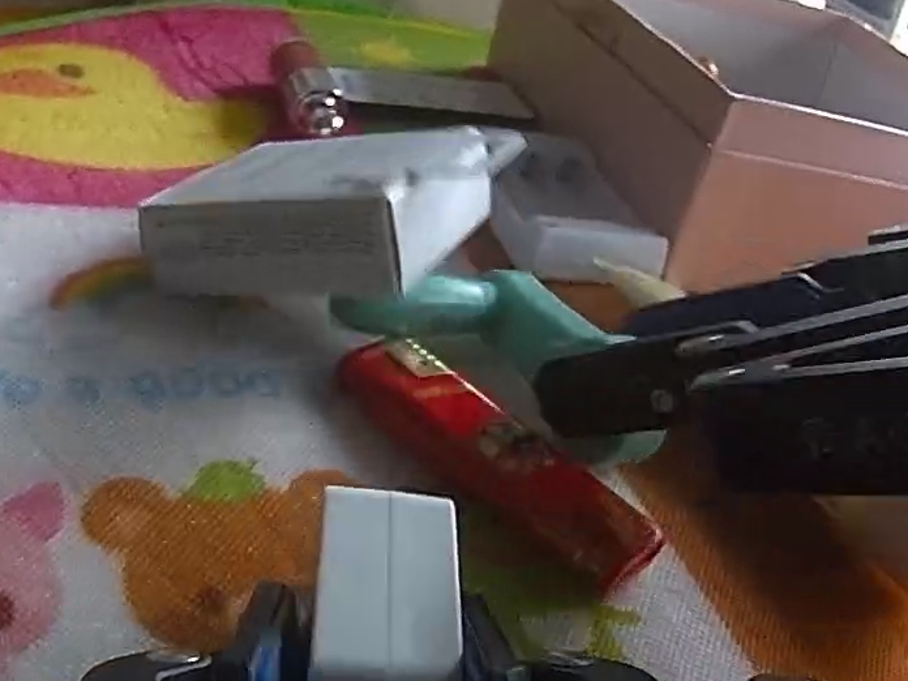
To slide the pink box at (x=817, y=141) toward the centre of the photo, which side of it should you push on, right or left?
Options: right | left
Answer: right
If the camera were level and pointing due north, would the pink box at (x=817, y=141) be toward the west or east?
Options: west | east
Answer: east
